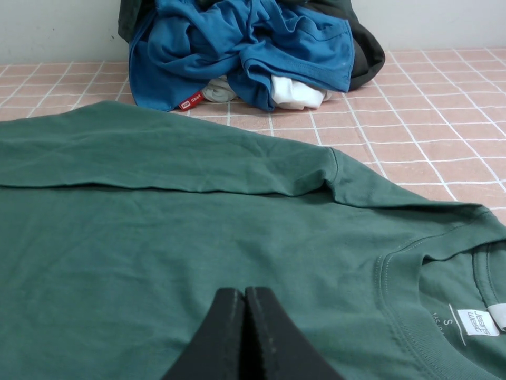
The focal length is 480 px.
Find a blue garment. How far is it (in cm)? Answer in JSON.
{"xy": [247, 40], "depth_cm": 56.2}
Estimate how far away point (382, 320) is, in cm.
29.9
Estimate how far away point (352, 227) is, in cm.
38.1
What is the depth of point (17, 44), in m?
0.77
